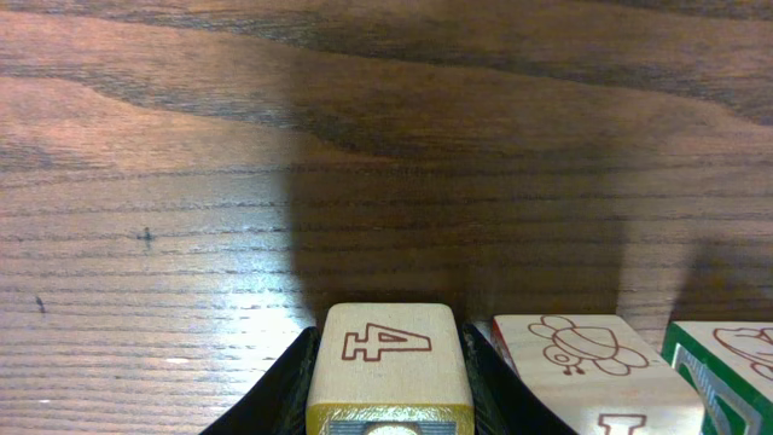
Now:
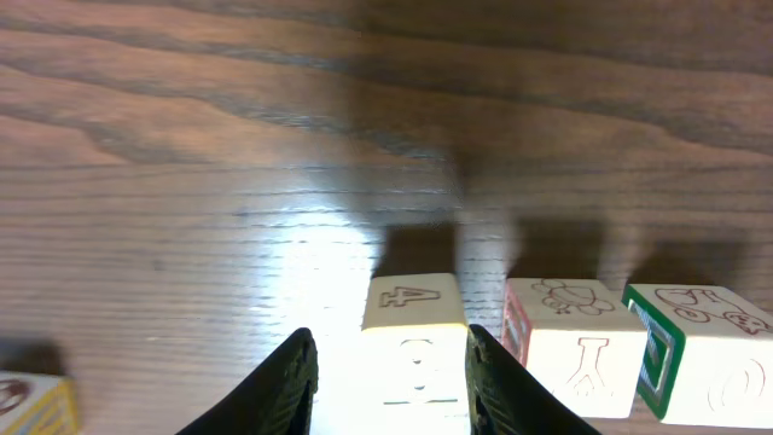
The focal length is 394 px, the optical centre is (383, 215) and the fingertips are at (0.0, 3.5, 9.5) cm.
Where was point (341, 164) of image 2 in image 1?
[275, 167]
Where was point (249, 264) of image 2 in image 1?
[161, 302]
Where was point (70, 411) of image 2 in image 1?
out of view
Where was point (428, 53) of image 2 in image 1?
[387, 6]
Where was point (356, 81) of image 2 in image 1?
[290, 49]
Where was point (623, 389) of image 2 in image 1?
out of view
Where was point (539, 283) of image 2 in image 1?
[538, 322]
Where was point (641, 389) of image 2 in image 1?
out of view
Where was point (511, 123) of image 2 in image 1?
[506, 103]
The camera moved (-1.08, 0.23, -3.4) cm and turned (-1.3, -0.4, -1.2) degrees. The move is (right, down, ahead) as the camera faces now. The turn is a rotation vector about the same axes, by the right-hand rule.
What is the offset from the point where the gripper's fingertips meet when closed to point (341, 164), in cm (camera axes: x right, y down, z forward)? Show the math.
Match in image 1: (275, 167)
Lens distortion: small
Without the rotation = (275, 167) rotated by (1.3, 0.4, 1.2) degrees = (279, 156)
Parallax in x = 279 - 341 = -62 px
Pixels from centre = 279 - 383 = -104 px
Depth = (focal length * move right - pixels from centre * move ahead) / parallax = (394 * (-1.08) - (-104) * (-3.4)) / (-62) = (-425.52 - 353.6) / (-62) = -779.12 / (-62) = 12.6 cm
Right of the camera = (x - centre x) * depth / focal length = (341 - 383) * 12.6 / 394 = -1.3 cm
Down from the camera = (y - centre y) * depth / focal length = (164 - 215) * 12.6 / 394 = -1.6 cm
From the fingertips = (right, down, depth) - fingertips = (-1.3, -1.6, 12.6) - (0.0, 3.5, 9.5) = (-1.3, -5.1, 3.1) cm
Between the fingers? no
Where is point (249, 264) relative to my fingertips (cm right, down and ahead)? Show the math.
Match in image 1: (161, 302)
Lens distortion: small
Without the rotation = (161, 302) rotated by (1.3, 0.4, 1.2) degrees = (164, 288)
Parallax in x = 164 - 249 = -85 px
Pixels from centre = 164 - 383 = -219 px
Depth = (focal length * move right - pixels from centre * move ahead) / parallax = (394 * (-1.08) - (-219) * (-3.4)) / (-85) = (-425.52 - 744.6) / (-85) = -1170.12 / (-85) = 13.8 cm
Right of the camera = (x - centre x) * depth / focal length = (249 - 383) * 13.8 / 394 = -4.7 cm
Down from the camera = (y - centre y) * depth / focal length = (264 - 215) * 13.8 / 394 = 1.7 cm
From the fingertips = (right, down, depth) - fingertips = (-4.7, 1.7, 13.8) - (0.0, 3.5, 9.5) = (-4.7, -1.8, 4.3) cm
Between the fingers? no
